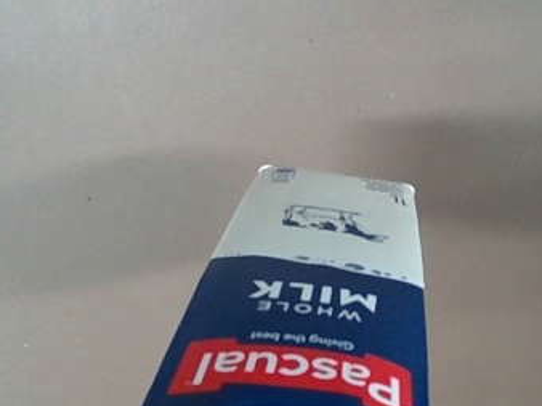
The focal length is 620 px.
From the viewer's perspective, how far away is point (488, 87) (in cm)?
43.5

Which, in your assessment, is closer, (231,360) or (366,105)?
(231,360)

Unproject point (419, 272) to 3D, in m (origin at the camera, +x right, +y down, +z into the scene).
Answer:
(0.045, 0.021, 0.185)

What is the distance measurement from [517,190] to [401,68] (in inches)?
5.03

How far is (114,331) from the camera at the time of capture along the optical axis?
1.758ft

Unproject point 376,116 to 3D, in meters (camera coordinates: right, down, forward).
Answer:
(0.076, -0.062, 0.450)

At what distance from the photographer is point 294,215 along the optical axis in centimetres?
22.0

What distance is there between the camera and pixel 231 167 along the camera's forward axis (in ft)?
1.554

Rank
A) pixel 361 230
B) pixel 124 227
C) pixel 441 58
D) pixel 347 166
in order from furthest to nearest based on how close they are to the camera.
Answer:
pixel 124 227 > pixel 347 166 > pixel 441 58 > pixel 361 230

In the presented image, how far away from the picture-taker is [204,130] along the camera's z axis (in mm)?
466

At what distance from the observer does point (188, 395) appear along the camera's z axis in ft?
0.451

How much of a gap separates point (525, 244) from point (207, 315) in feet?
1.234

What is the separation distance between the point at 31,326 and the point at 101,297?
0.072 meters

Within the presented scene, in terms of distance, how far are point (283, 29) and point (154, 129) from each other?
0.118 meters

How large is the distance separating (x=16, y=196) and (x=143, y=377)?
187 millimetres

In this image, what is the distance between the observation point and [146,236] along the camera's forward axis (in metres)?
0.501

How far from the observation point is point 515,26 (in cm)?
42.0

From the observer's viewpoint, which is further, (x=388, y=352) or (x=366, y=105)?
(x=366, y=105)

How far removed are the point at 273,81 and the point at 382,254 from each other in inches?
10.84

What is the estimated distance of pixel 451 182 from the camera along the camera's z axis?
0.461m

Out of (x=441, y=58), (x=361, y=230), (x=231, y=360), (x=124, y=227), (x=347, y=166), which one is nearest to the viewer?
(x=231, y=360)

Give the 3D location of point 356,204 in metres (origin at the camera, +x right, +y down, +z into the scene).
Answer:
(0.032, 0.001, 0.229)

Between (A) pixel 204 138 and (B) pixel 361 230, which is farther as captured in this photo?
(A) pixel 204 138
